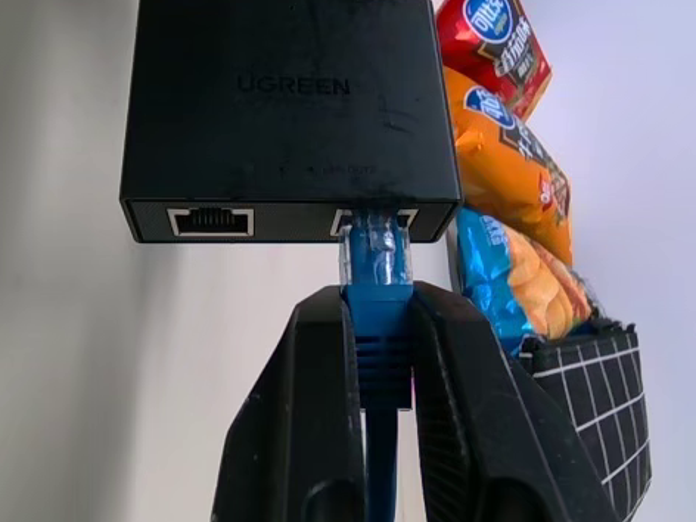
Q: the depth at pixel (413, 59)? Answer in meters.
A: 0.125 metres
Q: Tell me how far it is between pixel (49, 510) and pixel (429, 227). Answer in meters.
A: 0.138 metres
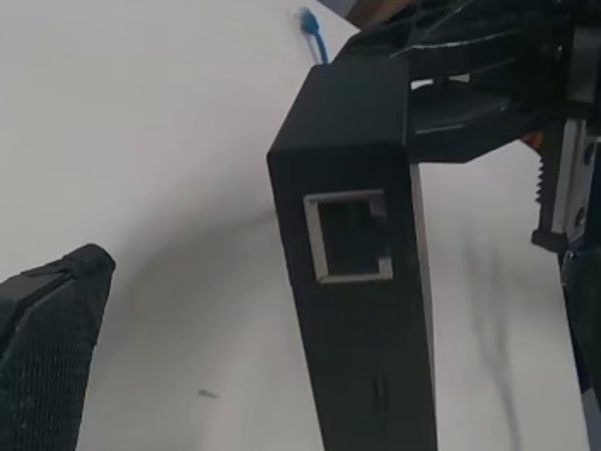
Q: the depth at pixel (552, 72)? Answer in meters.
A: 0.168 metres
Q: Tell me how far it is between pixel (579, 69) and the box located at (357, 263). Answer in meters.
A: 0.101 metres
